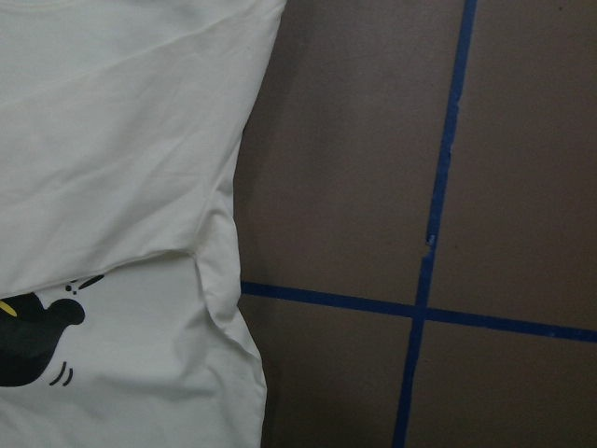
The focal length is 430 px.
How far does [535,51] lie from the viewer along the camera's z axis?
351 millimetres

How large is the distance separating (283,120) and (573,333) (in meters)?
0.294

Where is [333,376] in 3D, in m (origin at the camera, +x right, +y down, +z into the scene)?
(0.027, 0.123, 0.346)

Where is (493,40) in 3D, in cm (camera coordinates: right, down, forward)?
(15.8, -14.8, 35.0)

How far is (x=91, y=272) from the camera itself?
13.06 inches

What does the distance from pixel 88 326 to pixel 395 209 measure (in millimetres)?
258

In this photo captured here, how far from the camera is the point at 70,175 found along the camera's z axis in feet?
1.093

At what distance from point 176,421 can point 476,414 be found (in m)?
0.240

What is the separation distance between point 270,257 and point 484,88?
0.221 meters

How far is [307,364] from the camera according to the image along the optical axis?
34.5 cm

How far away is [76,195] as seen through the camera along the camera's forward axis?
13.11 inches

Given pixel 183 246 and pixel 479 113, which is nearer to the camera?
pixel 183 246

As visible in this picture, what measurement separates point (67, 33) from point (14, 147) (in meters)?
0.099

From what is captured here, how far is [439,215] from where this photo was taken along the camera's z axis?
1.145 ft

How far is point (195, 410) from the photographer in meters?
0.339

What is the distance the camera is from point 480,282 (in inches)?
13.79

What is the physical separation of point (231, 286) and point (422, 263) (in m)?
0.153

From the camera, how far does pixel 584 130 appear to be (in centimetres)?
35.3

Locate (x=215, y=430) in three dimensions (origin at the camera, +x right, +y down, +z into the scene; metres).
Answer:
(-0.067, 0.163, 0.339)
